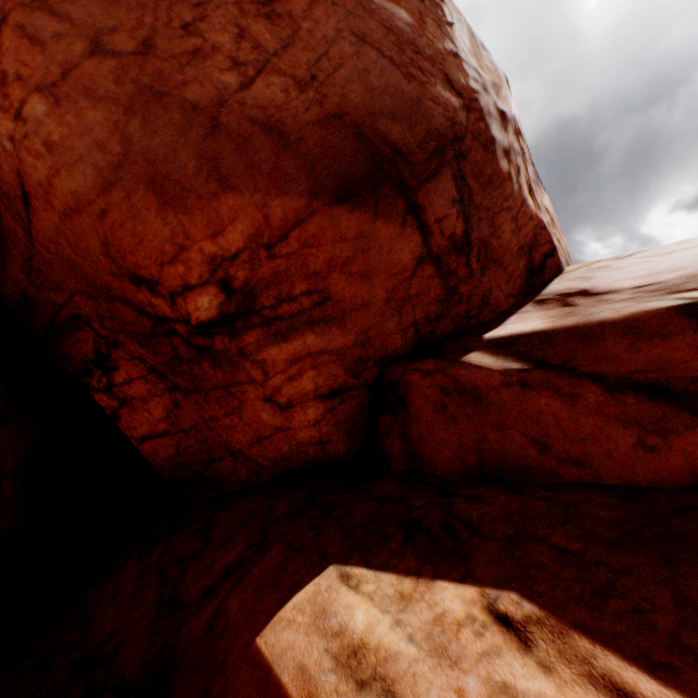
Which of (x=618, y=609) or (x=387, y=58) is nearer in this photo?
(x=618, y=609)

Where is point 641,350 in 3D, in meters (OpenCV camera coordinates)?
(3.72, 0.02, 4.43)

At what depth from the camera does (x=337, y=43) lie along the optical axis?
5.16 meters

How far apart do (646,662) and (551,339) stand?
366cm

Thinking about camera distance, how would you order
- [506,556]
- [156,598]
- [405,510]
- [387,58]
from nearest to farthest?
1. [506,556]
2. [405,510]
3. [156,598]
4. [387,58]

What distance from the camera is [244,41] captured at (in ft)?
16.3

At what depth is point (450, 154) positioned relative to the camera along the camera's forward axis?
214 inches

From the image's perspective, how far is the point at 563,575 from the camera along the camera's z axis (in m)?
3.17

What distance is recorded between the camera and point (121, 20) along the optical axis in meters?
4.50

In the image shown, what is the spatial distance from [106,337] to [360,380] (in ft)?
13.8

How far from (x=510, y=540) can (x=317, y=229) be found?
4.40 meters

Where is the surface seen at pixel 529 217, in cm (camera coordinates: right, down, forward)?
(381, -277, 736)

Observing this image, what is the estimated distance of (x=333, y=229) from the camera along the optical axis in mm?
4918

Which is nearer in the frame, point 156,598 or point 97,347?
point 156,598

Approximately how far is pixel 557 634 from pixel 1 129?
7.87 metres

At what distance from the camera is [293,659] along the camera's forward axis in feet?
10.0

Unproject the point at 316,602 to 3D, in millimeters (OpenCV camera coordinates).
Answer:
(-319, 2510, 3455)

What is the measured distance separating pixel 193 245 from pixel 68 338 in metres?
3.05

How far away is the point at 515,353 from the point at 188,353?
508 cm

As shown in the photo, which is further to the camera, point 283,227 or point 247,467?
point 247,467

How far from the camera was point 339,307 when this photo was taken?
17.6 ft

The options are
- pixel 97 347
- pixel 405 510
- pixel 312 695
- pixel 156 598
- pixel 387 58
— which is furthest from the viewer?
pixel 97 347

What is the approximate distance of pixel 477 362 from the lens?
5238 millimetres
